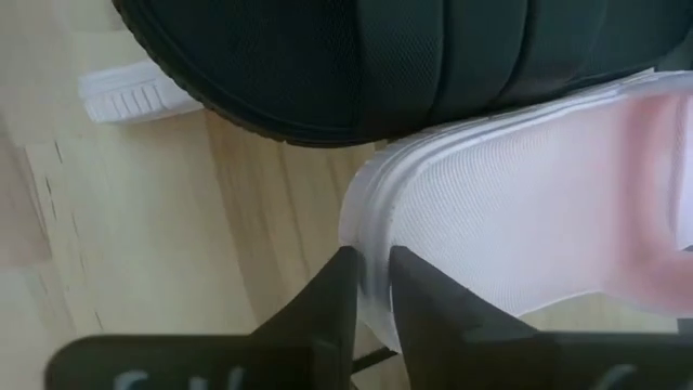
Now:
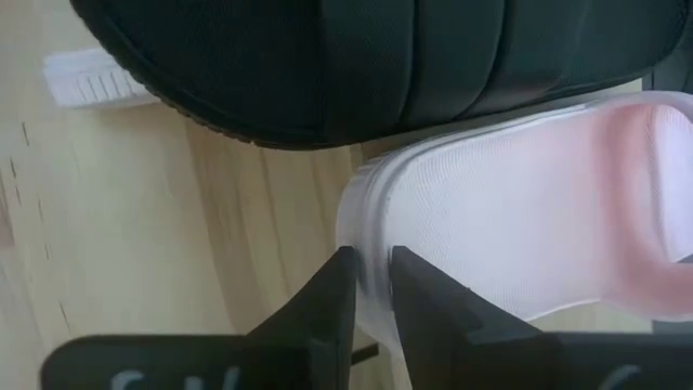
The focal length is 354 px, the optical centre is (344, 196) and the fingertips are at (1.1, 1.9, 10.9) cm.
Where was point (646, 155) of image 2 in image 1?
[672, 146]
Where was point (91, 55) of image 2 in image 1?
[124, 72]
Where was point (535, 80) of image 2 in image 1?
[558, 71]
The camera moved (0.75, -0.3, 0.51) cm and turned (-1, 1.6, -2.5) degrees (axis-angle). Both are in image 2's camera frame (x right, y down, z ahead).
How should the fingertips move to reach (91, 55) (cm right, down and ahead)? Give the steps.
In image 1: (124, 72)
Lens distortion: small
Corrected for the turn = (124, 72) rotated by (1, -1.6, 2.5) degrees = (114, 53)
Disparity in x = 114 - 91 = 23 px
Pixels from centre = 114 - 344 = -230 px
Depth = (focal length * move right - pixels from centre * move ahead) / disparity = (354 * 0.75 - (-230) * 0.51) / 23 = (265.5 - (-117.3)) / 23 = 382.8 / 23 = 16.6 cm
Right of the camera ~ -12.0 cm
Down from the camera ~ -6.8 cm
From the fingertips = (right, down, depth) - fingertips = (-12.0, -6.8, 16.6) - (1.1, 1.9, 10.9) = (-13.1, -8.7, 5.7) cm
If I closed now, would that point be between the fingertips? no
